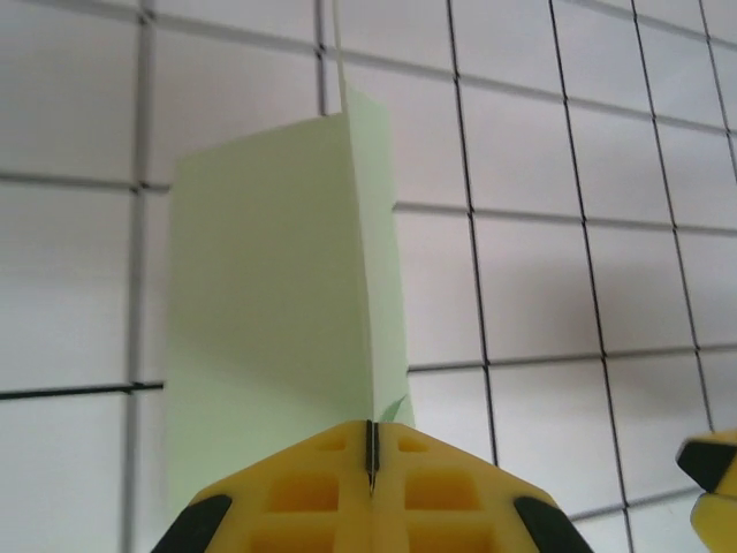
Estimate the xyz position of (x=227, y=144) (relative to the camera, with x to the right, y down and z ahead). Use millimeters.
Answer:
(-77, -75, 252)

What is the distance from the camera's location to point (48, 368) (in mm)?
203

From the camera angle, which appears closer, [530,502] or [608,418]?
[530,502]

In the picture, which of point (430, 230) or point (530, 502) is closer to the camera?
point (530, 502)

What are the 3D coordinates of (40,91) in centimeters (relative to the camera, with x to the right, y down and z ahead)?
(-16.1, -9.3, 22.3)

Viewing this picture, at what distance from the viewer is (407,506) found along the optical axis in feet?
0.226

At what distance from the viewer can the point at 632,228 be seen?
35.6 cm

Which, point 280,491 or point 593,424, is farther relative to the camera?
point 593,424

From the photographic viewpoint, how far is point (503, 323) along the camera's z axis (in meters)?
0.295

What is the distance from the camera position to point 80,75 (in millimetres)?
231

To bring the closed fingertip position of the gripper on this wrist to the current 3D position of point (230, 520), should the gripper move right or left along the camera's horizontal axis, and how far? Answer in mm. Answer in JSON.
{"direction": "left", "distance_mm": 19}

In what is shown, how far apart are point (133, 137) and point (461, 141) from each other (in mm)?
204

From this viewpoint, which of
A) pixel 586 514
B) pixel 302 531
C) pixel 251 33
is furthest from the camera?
pixel 586 514

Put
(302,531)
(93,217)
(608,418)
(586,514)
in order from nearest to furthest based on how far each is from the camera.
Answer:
(302,531), (93,217), (586,514), (608,418)

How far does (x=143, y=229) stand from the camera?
0.228m

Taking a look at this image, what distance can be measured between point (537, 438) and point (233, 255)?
21.8 cm

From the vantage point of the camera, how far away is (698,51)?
0.436 m

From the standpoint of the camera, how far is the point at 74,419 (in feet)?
0.666

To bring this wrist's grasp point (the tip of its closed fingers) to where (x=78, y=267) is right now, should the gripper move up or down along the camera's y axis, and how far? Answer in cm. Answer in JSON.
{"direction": "up", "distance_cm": 4.0}

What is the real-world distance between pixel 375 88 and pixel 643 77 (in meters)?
0.265

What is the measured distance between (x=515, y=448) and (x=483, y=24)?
302 millimetres

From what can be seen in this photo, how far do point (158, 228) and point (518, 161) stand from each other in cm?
24.3

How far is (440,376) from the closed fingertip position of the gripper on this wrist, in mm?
185

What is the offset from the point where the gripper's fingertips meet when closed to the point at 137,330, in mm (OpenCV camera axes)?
(-112, -10, 125)

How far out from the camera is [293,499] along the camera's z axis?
73 millimetres

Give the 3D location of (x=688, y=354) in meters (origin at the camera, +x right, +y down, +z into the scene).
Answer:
(0.251, 0.059, 0.353)

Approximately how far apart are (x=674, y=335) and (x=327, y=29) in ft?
1.112
